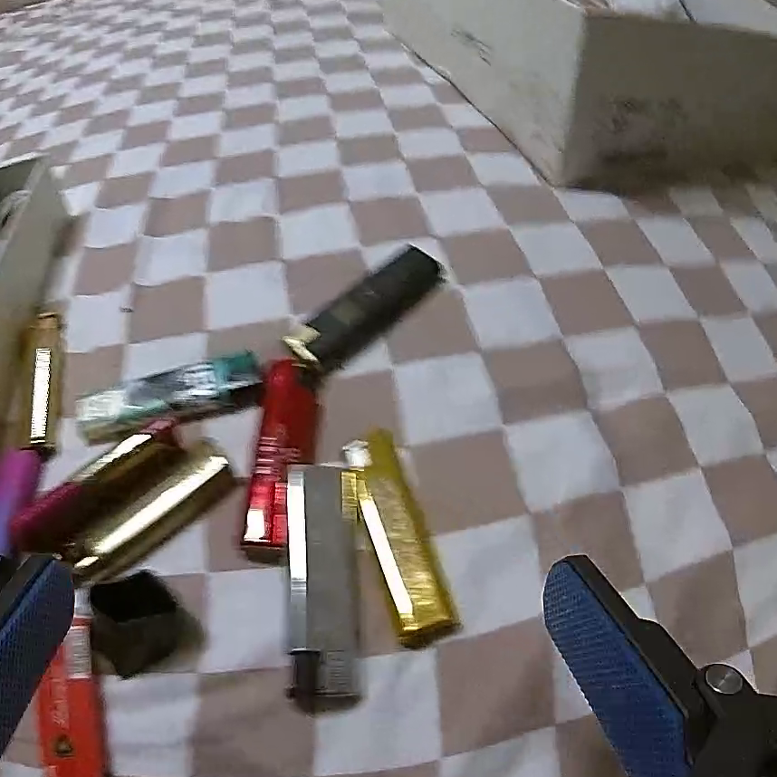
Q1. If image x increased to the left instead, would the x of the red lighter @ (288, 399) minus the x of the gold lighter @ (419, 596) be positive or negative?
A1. positive

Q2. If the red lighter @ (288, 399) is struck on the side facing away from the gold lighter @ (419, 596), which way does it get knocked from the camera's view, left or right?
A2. right

